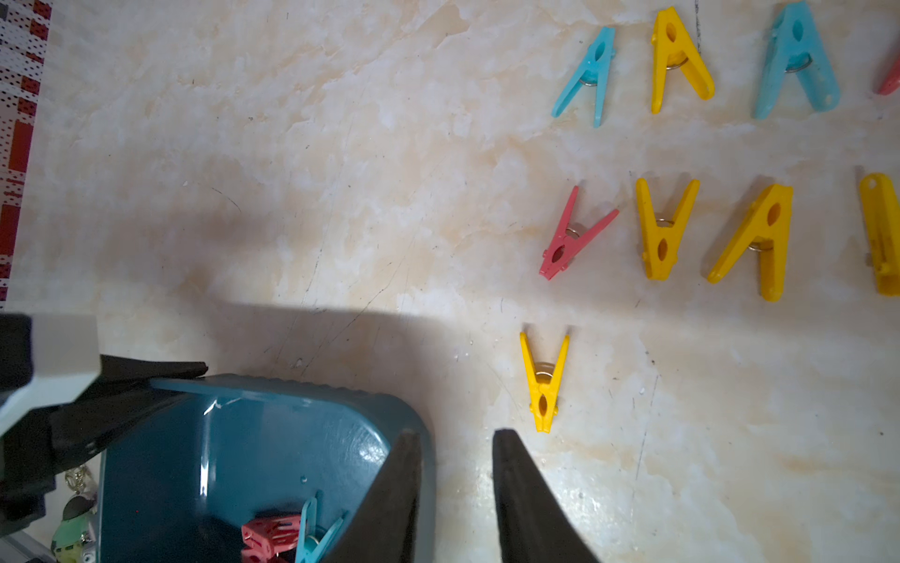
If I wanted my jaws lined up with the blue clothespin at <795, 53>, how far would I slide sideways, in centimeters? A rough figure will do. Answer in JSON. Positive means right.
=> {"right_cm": 18}
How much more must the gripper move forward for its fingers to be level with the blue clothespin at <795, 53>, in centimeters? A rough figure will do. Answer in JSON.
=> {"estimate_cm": 14}
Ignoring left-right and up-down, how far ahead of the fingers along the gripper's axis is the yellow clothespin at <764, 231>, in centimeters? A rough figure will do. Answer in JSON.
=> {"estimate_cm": 10}
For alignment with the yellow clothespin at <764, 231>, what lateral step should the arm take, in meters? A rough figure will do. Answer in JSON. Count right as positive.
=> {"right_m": 0.16}
